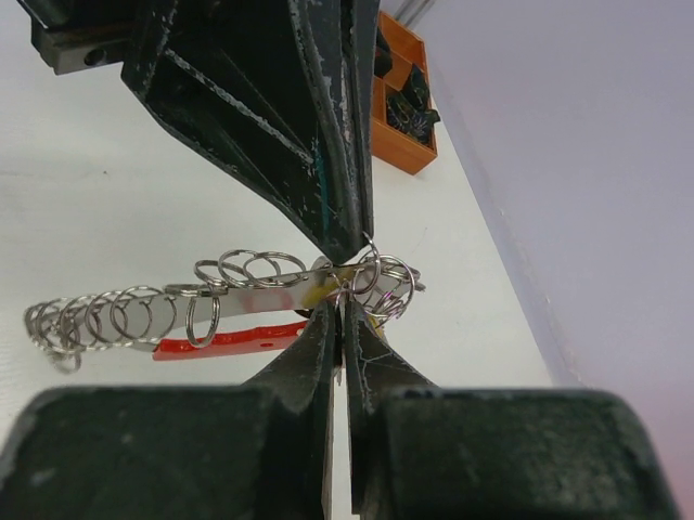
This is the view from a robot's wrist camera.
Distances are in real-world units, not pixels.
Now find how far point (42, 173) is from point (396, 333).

approximately 349 mm

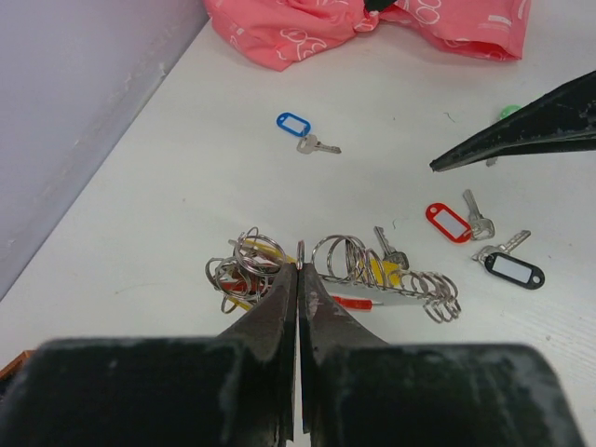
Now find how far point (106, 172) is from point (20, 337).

approximately 224 mm

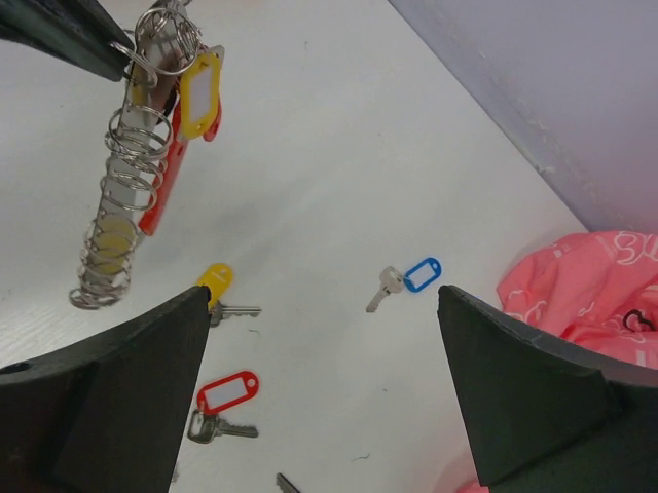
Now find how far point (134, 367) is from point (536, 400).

approximately 87 mm

